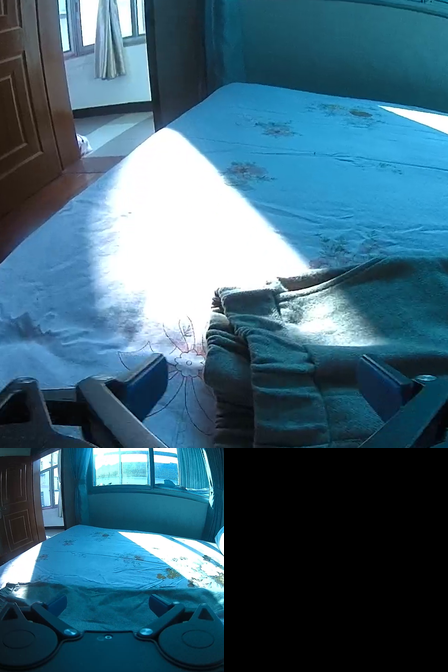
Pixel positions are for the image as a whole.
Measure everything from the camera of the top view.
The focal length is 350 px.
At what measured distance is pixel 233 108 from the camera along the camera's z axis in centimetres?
87.1

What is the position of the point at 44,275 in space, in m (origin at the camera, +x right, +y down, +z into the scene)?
(-0.199, 0.049, 0.353)

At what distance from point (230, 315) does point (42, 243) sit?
27.7 centimetres

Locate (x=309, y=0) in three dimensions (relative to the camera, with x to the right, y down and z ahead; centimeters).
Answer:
(32.3, -97.0, 126.9)

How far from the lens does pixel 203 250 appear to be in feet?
1.245

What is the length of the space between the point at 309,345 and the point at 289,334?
0.021m

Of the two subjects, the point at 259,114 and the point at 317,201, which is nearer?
the point at 317,201

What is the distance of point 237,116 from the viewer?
815mm

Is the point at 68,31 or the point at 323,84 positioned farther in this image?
the point at 68,31

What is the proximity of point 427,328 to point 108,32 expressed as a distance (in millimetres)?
3525

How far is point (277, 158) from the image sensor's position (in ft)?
1.940

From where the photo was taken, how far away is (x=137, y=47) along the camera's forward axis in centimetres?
297.3

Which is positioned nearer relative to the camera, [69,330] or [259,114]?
[69,330]

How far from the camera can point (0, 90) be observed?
150.3 cm

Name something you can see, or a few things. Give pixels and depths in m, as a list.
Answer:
- bed [334, 168]: 0.551 m
- pants [429, 326]: 0.252 m

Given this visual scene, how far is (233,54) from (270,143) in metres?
0.912

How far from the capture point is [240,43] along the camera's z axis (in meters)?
1.390

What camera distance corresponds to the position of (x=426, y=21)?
1165 millimetres
